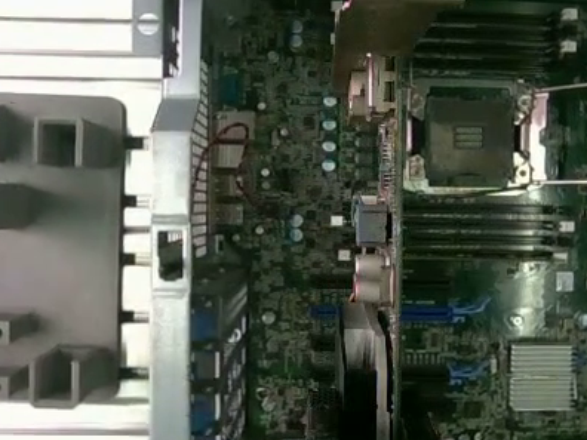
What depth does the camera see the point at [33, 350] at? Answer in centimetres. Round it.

41 centimetres

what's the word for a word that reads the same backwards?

A palindrome.

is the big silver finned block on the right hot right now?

I can't tell its temperature from a photo.

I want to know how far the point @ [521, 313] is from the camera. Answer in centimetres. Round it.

38 centimetres

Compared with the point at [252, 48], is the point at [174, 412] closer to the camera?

yep

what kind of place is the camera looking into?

It looks like the inside of an opened computer or server case.

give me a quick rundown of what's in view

It's a close look at computer hardware, with green circuit boards covered in small components, dark slots and a couple of blue connectors. A silver metal frame runs down the left side, next to a dark grey plastic piece with raised square parts. A thin red wire loops near the frame, and a pale finned heatsink sits at the lower right.

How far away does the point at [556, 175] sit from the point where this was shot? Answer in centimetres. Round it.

37 centimetres

